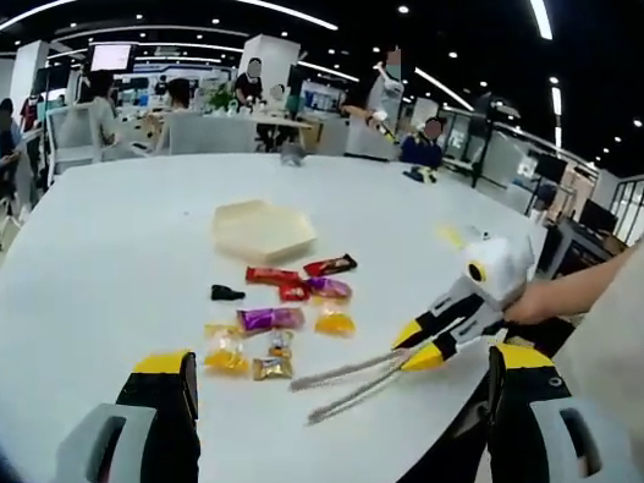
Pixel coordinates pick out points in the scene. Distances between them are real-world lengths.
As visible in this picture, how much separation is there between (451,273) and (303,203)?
42.4 centimetres

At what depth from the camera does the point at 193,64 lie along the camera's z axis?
14.597 feet

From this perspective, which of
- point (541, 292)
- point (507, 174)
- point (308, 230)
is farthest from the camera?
point (507, 174)

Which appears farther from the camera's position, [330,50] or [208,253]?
[330,50]

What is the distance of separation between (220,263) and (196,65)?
21.129 feet

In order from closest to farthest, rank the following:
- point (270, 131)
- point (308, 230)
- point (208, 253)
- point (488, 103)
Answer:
1. point (208, 253)
2. point (308, 230)
3. point (488, 103)
4. point (270, 131)

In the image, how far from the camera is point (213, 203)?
0.597 m

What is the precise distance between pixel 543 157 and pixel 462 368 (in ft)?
13.109

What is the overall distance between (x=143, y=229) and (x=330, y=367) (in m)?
0.437

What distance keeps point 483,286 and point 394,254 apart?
306 millimetres

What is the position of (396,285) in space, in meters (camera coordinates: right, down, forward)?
(0.135, 0.081, 0.453)

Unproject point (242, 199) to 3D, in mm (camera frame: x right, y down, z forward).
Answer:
(-209, -107, 652)

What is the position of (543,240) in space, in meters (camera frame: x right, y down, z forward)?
(1.145, 0.005, 0.985)

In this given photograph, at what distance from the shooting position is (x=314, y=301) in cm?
37.8

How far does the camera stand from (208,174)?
78.3 centimetres

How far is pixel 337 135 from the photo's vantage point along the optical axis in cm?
474.1

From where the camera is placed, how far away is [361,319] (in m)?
0.362

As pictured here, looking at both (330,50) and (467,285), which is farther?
(330,50)

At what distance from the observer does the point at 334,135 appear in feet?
15.483

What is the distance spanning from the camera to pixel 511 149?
13.857 feet

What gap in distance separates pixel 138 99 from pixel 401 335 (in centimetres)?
639.0

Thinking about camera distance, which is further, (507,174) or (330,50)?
(330,50)

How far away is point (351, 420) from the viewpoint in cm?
22.3
